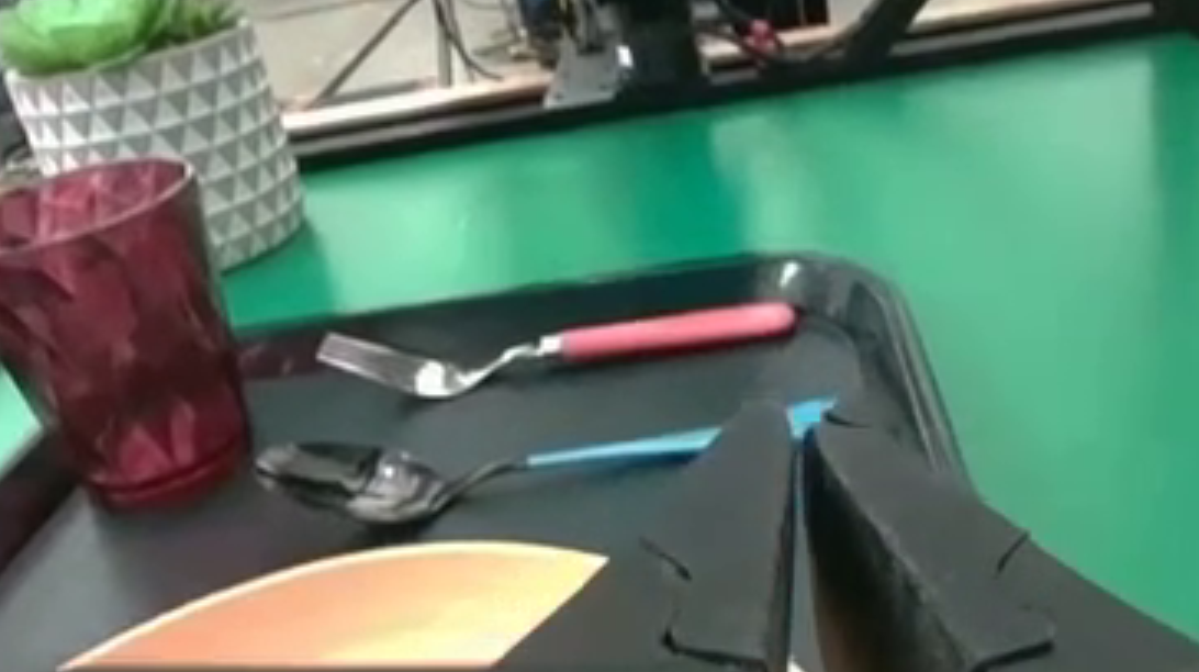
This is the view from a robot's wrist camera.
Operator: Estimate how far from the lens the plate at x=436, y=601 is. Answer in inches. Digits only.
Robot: 12.4
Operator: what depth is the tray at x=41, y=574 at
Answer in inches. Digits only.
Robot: 15.9
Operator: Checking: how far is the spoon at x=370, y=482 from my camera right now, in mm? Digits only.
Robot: 382
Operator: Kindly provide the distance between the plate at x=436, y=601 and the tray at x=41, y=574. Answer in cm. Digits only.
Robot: 19.5
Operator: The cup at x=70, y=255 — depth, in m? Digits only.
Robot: 0.385
